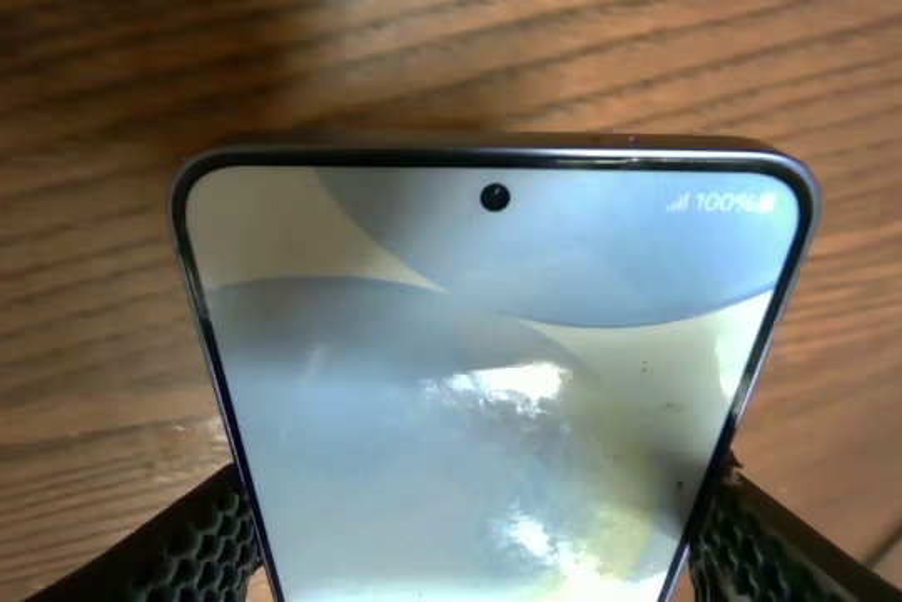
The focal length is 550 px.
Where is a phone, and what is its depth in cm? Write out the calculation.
Pixel: (488, 300)
Opposite edges: (211, 367), (759, 367)
Apparent span = 759 - 211 = 548 px
Actual span ≈ 7.3 cm
Depth = focal length * actual span / apparent span = 550 * 7.3 / 548 = 7.3 cm
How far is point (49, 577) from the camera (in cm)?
15.5
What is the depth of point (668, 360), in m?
0.071
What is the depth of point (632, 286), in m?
0.066
